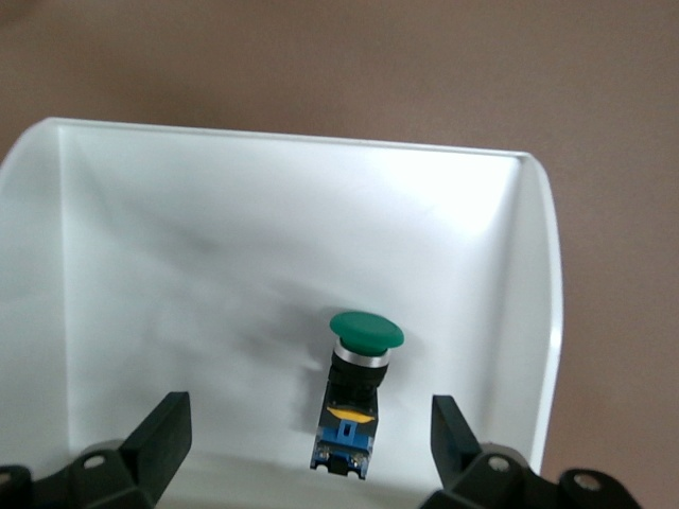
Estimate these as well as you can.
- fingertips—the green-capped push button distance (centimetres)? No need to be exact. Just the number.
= 6
